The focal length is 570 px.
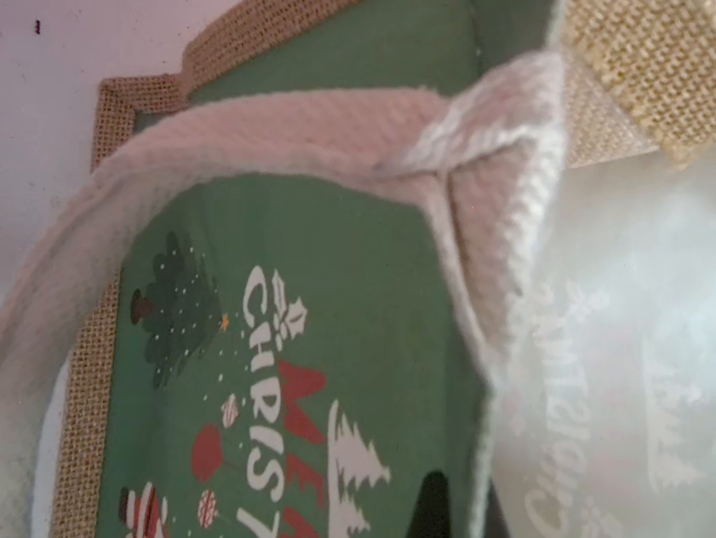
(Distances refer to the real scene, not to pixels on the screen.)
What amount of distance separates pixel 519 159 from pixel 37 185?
226mm

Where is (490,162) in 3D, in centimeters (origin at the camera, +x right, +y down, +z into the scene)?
(1.6, -1.2, 6.6)

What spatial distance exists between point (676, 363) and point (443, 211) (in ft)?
0.632

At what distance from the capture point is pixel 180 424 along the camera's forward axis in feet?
0.567

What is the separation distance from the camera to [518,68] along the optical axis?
6.5cm

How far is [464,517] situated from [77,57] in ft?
0.784

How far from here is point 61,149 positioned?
0.245m

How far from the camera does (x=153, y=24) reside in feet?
0.854

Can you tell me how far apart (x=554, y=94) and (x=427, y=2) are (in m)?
0.032

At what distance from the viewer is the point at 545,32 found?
0.218 feet

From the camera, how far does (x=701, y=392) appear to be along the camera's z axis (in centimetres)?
21.7

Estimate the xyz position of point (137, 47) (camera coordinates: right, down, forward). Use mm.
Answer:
(-94, -91, 257)

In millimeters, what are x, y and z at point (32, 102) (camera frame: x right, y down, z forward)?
(-123, -62, 238)

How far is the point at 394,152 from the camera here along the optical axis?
0.071 metres

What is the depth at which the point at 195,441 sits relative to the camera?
0.166 metres

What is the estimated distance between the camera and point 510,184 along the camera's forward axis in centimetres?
6.5
